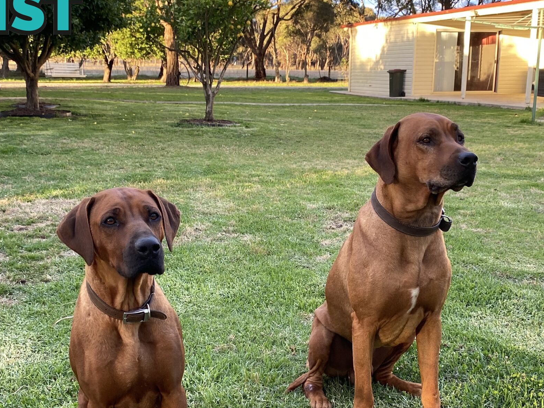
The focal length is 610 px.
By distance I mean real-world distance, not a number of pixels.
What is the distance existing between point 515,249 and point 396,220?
11.1 ft

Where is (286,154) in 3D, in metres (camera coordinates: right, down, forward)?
(0.24, -0.86, 11.04)

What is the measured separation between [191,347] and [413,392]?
4.23 ft

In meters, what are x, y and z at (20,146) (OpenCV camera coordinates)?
(-4.52, -1.02, 10.96)

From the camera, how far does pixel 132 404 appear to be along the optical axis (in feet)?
6.67

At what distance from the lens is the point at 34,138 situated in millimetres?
12005

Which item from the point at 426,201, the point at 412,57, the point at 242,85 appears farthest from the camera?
the point at 242,85

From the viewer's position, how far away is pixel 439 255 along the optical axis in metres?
2.61

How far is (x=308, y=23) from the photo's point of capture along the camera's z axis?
52.2m

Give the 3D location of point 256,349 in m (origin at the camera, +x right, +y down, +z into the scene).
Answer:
(-0.09, 0.85, 3.50)

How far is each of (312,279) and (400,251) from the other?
2.15 meters

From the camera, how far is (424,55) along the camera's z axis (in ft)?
91.9

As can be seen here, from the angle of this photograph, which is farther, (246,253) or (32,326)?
(246,253)

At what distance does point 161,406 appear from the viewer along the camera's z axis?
6.84 feet

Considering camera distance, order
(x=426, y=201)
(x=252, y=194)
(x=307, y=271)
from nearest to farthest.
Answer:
1. (x=426, y=201)
2. (x=307, y=271)
3. (x=252, y=194)

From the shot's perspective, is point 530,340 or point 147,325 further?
point 530,340

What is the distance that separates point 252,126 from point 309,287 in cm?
1118

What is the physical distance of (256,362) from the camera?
11.1ft

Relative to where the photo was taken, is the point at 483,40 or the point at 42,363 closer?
the point at 42,363

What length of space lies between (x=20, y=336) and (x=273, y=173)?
5865 mm

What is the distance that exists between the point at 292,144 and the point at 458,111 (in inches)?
400

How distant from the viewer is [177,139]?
499 inches

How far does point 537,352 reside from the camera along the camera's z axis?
11.5 ft
